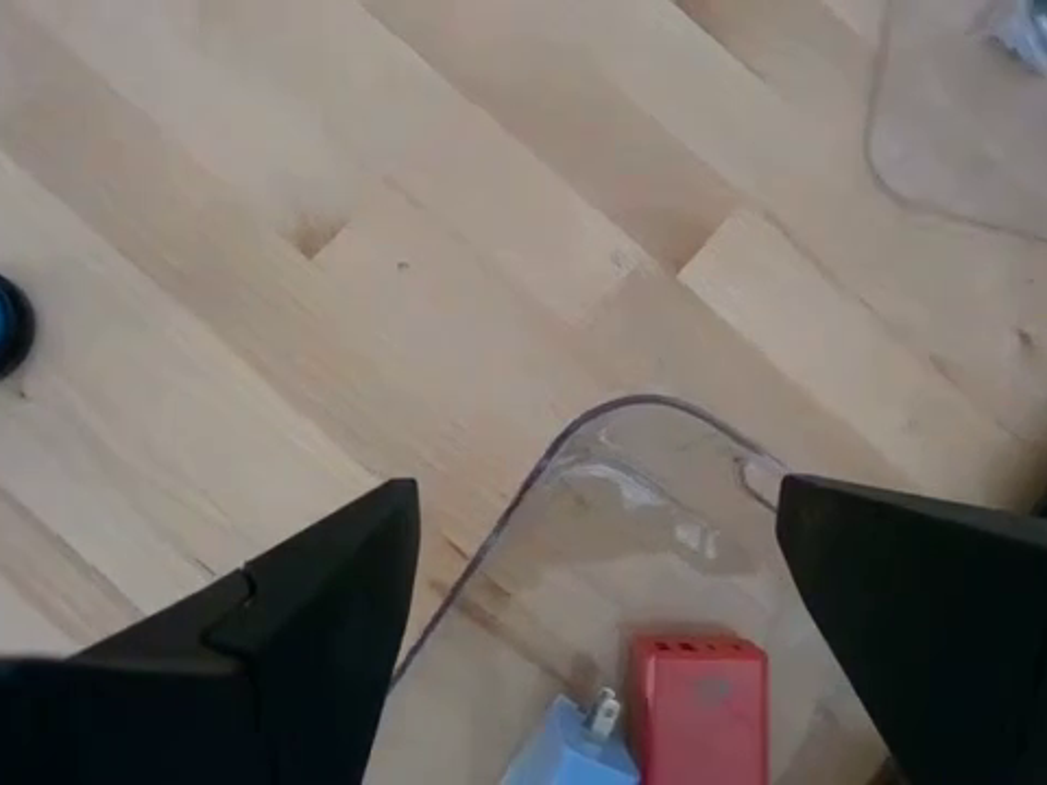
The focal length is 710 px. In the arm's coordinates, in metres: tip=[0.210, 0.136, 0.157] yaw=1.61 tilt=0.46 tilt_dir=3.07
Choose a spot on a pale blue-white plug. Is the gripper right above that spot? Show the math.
Pale blue-white plug: pixel (579, 749)
Spot straight below the gripper: (547, 478)
Offset right in the picture ≈ 0.008 m
Offset up in the picture ≈ -0.087 m
Picture right, in the arm's axes = (cos(yaw), sin(yaw)) = (cos(1.61), sin(1.61)) = (-0.039, 0.999)
Picture up, in the arm's axes = (-sin(yaw), cos(yaw)) = (-0.999, -0.039)
Move = offset right × picture right + offset up × picture up = 0.008 × (-0.039, 0.999) + (-0.087) × (-0.999, -0.039) = (0.087, 0.011) m
Target = tip + move = (0.210, 0.136) + (0.087, 0.011) = (0.297, 0.147) m
Length of the move = √(0.087² + 0.011²) = 0.088 m
Lined up (within 0.02 m)? 0.088 ≥ 0.02, so no
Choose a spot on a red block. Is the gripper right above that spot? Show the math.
Red block: pixel (699, 696)
Spot straight below the gripper: (547, 478)
Offset right in the picture ≈ 0.053 m
Offset up in the picture ≈ -0.078 m
Picture right, in the arm's axes = (cos(yaw), sin(yaw)) = (cos(1.61), sin(1.61)) = (-0.039, 0.999)
Picture up, in the arm's axes = (-sin(yaw), cos(yaw)) = (-0.999, -0.039)
Move = offset right × picture right + offset up × picture up = 0.053 × (-0.039, 0.999) + (-0.078) × (-0.999, -0.039) = (0.076, 0.056) m
Target = tip + move = (0.210, 0.136) + (0.076, 0.056) = (0.286, 0.192) m
Length of the move = √(0.076² + 0.056²) = 0.094 m
Lined up (within 0.02 m)? 0.094 ≥ 0.02, so no
